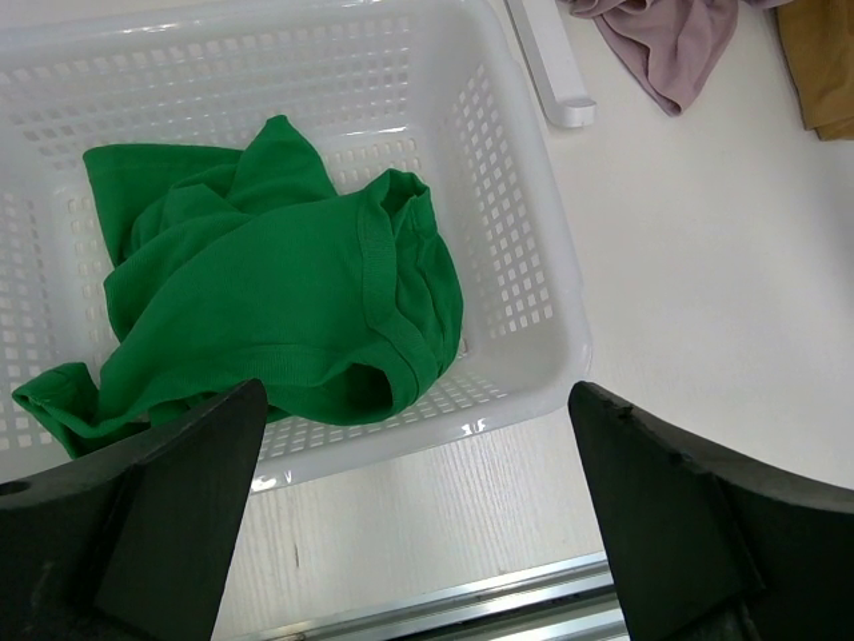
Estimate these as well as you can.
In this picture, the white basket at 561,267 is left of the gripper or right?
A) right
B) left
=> A) right
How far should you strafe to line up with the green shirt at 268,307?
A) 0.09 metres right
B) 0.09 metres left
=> B) 0.09 metres left
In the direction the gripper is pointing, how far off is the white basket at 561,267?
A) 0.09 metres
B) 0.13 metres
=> B) 0.13 metres
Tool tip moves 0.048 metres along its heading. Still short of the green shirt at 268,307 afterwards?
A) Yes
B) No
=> A) Yes
